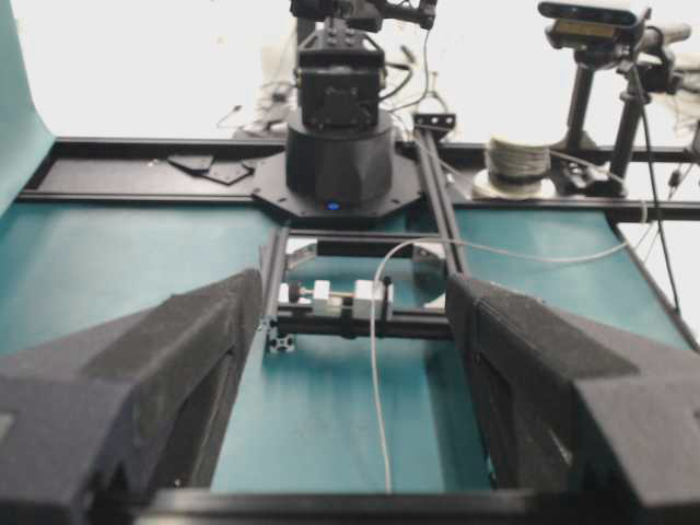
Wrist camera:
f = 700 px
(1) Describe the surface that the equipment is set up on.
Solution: It is a flat teal work surface with a dark frame along its edge.
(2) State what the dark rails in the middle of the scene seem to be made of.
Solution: They seem to be made of metal, probably aluminium.
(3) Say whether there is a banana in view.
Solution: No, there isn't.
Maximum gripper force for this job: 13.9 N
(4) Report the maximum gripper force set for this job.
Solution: 13.9 N
(5) what's the real distance the point at (494, 151) to the fixture at (362, 292)
Solution: 36.2 centimetres
(6) What's the distance to the fixture at (362, 292) from the camera position?
Solution: 56.3 centimetres
